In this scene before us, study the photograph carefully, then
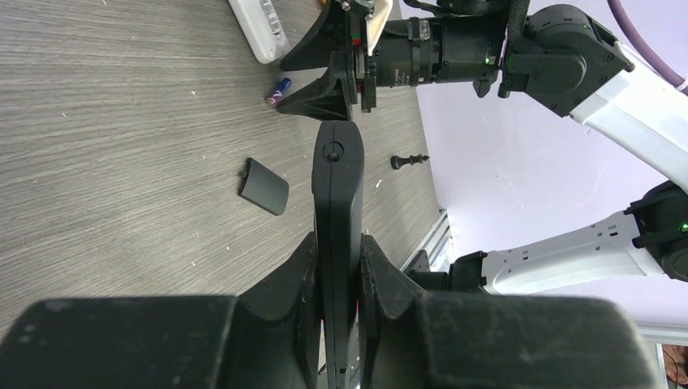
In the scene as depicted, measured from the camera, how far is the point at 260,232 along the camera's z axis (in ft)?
1.08

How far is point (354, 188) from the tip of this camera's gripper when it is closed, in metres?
0.07

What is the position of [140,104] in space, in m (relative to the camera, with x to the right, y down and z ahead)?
(-0.143, -0.064, 0.245)

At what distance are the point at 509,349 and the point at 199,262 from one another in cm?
27.5

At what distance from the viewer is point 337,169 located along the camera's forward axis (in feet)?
0.29

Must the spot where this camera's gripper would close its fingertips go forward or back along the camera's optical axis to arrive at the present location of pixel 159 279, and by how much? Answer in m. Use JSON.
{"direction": "forward", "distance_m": 0.094}

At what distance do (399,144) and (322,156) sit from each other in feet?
1.90

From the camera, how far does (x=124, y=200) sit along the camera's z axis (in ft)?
0.75

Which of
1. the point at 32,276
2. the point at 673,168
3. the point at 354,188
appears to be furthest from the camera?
the point at 673,168

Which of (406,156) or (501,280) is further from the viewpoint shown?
(406,156)

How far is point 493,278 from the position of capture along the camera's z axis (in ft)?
1.63

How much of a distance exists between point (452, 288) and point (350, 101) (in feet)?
1.19

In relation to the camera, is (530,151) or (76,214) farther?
(530,151)

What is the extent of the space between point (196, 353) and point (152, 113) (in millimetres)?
264

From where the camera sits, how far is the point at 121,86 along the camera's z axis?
0.23m

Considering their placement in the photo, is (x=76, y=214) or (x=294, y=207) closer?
(x=76, y=214)

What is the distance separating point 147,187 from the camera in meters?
0.24

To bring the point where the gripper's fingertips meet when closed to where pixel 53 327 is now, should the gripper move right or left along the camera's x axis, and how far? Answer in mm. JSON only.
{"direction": "left", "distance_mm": 24}

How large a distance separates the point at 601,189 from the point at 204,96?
75.5cm

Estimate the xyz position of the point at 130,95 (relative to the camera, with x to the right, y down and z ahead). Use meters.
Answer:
(-0.147, -0.069, 0.239)

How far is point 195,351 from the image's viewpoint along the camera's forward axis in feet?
0.10

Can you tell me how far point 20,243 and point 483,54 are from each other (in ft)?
1.11

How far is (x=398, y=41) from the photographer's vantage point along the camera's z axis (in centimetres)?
29.4

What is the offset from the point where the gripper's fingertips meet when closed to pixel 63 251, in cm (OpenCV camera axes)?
(-15.7, 1.4, 4.9)

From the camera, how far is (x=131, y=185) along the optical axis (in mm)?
234

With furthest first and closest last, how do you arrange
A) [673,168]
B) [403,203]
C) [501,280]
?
[403,203] → [501,280] → [673,168]

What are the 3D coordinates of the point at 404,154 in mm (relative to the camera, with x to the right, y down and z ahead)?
(115, -79, 669)
